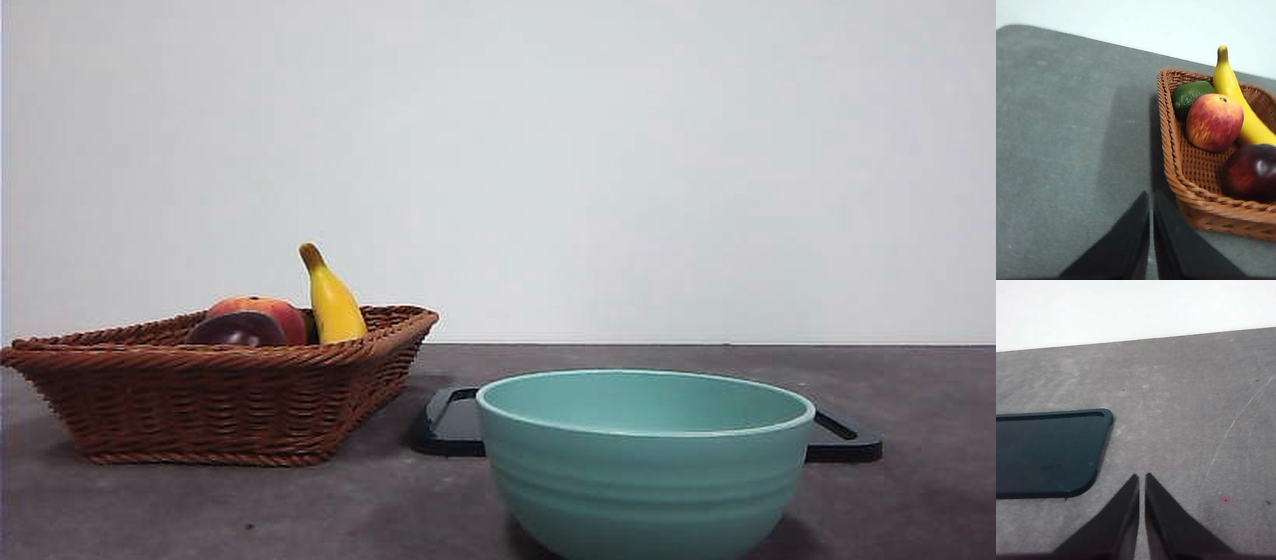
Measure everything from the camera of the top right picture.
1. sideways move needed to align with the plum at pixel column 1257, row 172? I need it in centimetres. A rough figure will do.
10 cm right
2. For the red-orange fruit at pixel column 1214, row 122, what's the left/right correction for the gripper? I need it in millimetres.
73 mm right
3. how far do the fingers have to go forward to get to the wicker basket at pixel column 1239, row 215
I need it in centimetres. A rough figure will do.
~8 cm
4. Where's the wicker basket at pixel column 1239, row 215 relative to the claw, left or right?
right
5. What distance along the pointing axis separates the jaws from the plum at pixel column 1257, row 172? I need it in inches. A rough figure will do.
~5 in
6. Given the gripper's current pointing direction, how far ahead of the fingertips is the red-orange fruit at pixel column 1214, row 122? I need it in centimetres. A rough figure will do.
~21 cm
